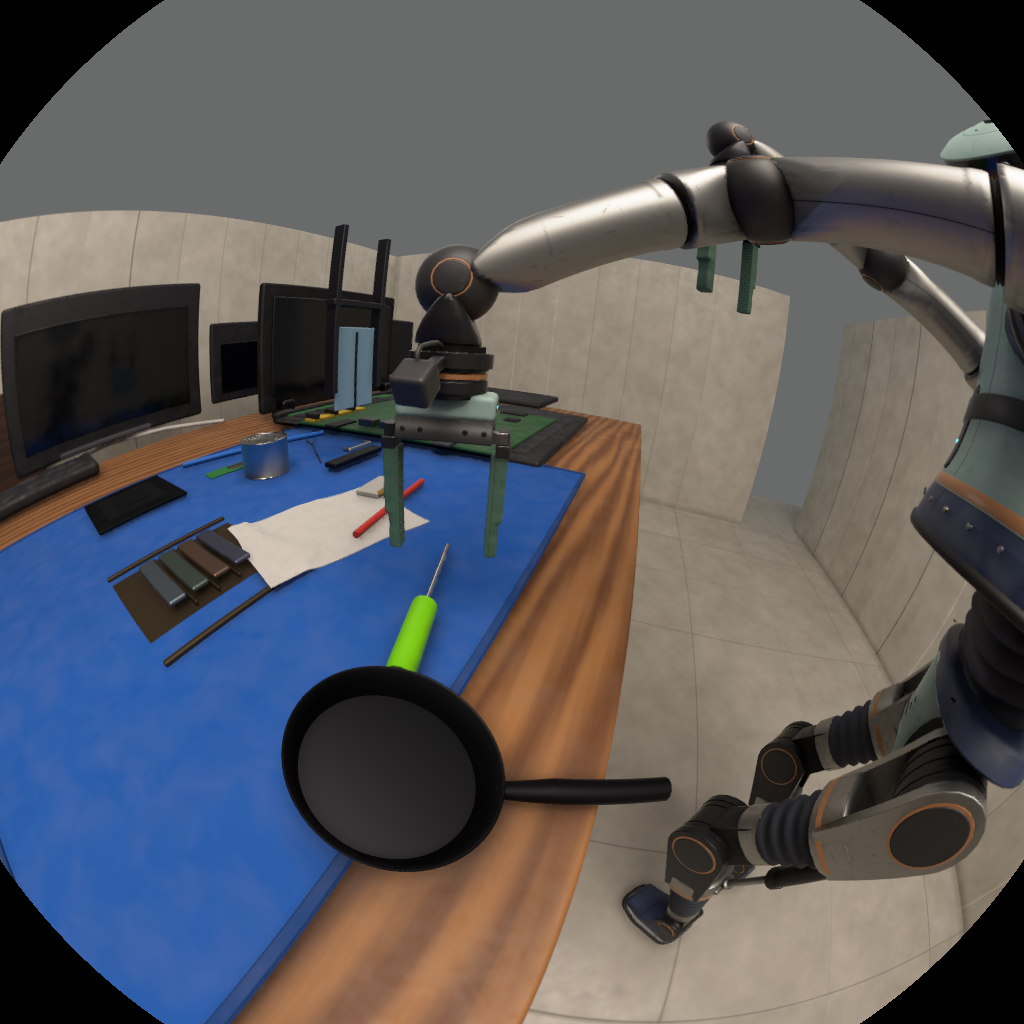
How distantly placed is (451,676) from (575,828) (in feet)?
0.563

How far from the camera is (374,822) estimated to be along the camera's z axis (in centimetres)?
17.0

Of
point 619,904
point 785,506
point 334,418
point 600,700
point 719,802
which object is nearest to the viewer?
point 600,700

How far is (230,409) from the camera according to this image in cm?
180.3

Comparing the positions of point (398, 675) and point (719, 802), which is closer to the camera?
point (398, 675)

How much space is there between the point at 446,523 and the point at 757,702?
1373mm

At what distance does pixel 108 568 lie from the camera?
31.8 centimetres

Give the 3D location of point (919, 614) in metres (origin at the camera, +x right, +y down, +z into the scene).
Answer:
(2.001, 0.503, 0.984)

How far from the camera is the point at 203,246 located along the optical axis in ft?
3.887

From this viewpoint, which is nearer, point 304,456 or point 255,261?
point 304,456

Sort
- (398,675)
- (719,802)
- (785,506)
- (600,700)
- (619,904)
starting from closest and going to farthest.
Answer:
(398,675) < (600,700) < (719,802) < (619,904) < (785,506)

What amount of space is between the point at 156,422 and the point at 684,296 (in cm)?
321.0

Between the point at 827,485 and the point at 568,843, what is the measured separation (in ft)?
10.621

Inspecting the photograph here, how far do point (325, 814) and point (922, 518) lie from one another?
55.9 cm

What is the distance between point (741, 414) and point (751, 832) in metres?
2.802

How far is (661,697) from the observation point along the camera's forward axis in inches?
45.30

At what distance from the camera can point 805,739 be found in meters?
0.445

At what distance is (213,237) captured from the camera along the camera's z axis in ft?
3.980

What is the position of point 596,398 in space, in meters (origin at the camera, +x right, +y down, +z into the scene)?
(0.655, -0.879, 2.753)

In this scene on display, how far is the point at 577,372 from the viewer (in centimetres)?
272.4

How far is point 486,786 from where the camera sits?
217mm

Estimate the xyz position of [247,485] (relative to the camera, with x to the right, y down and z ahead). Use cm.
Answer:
(-54.7, -5.5, 63.7)

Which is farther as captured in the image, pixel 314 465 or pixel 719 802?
pixel 314 465
